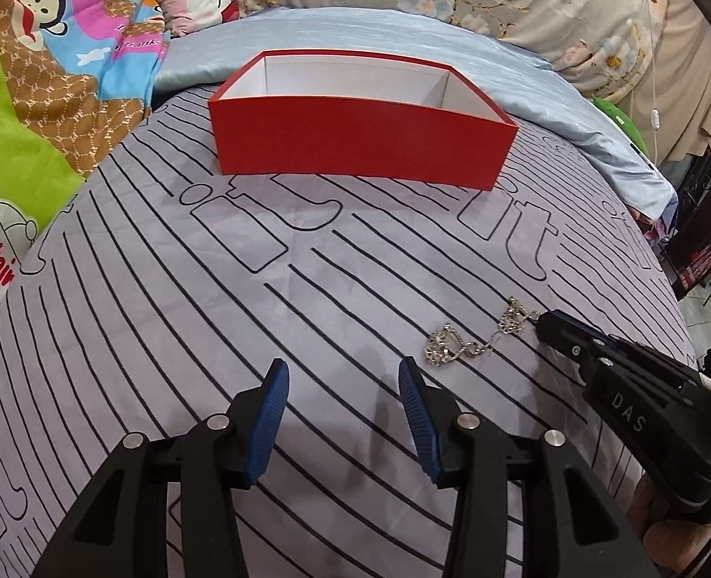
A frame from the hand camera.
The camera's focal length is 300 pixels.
Q: How far back from the lens is the spot at pixel (330, 404) (centimeters)? Don't use digits.
A: thirteen centimetres
Q: For the spot at pixel (386, 47) and the spot at pixel (297, 283), which is farther from the camera?
A: the spot at pixel (386, 47)
Q: Estimate how far the spot at pixel (330, 404) lies from the spot at pixel (403, 428) in the physical scene. I need it in centimeters. Don't use digits.
A: four centimetres
Q: Depth to the spot at pixel (95, 286), please. I need it in centimeters. Don't use digits.
A: fourteen centimetres
Q: From where this photo was taken, how far away is the spot at pixel (489, 316) (centimeters)? Don't use digits.
A: sixteen centimetres
